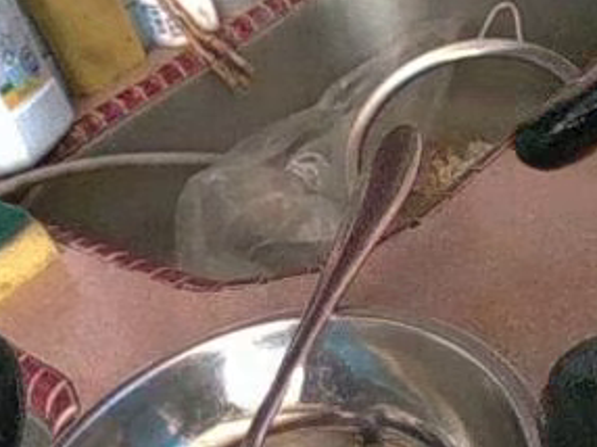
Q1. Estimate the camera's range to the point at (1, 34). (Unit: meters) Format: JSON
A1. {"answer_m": 0.53}

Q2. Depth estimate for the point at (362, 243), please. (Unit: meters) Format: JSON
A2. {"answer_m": 0.26}

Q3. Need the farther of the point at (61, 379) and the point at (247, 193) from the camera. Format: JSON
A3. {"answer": "point at (247, 193)"}

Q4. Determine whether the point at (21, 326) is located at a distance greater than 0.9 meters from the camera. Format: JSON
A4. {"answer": false}

